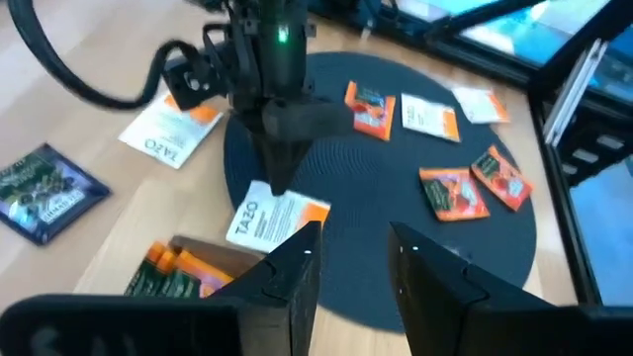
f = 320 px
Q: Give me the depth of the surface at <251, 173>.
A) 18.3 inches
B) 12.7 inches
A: B)
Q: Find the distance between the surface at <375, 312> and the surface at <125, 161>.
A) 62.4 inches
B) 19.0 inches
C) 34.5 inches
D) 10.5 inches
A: D)
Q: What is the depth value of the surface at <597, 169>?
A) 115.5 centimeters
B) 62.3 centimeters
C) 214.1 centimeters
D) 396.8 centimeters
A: B)
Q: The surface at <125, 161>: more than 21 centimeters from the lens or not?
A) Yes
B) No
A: A)
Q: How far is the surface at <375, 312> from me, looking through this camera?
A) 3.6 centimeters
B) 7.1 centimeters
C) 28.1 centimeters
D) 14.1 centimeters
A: C)
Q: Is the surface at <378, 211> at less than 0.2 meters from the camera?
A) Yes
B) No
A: B)
